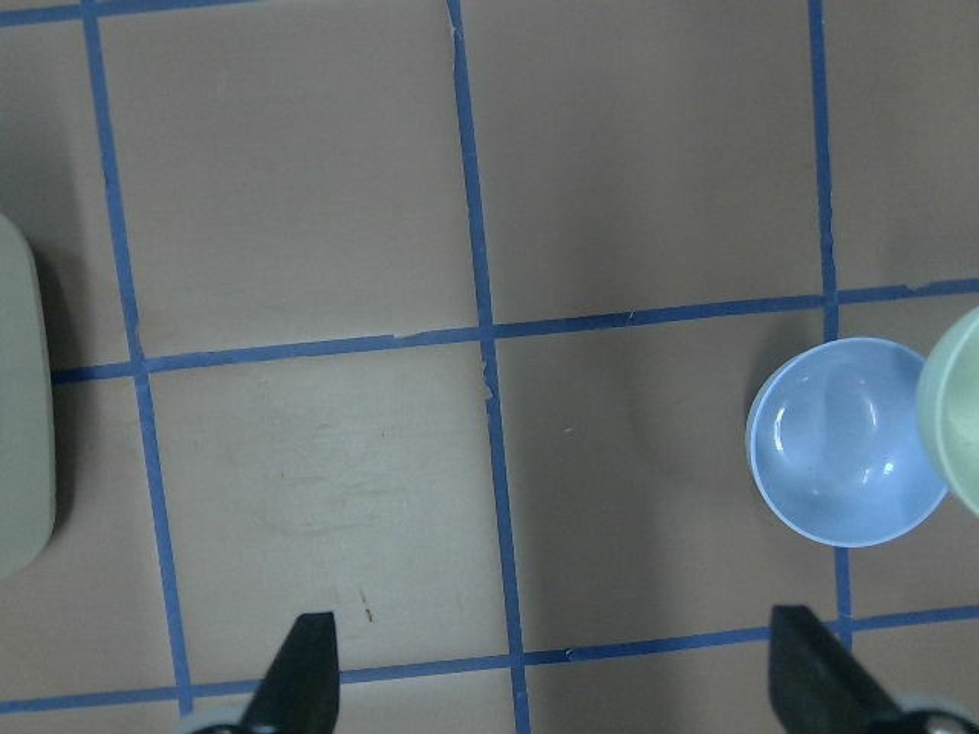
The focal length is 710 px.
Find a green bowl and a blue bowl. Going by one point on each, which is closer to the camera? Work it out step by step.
Green bowl: at (950, 378), depth ≈ 41.0 cm
Blue bowl: at (842, 467), depth ≈ 50.0 cm
Comparison: 41.0 < 50.0
Closer to the camera: green bowl
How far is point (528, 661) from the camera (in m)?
0.516
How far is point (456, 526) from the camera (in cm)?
50.5
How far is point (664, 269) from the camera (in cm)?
49.2
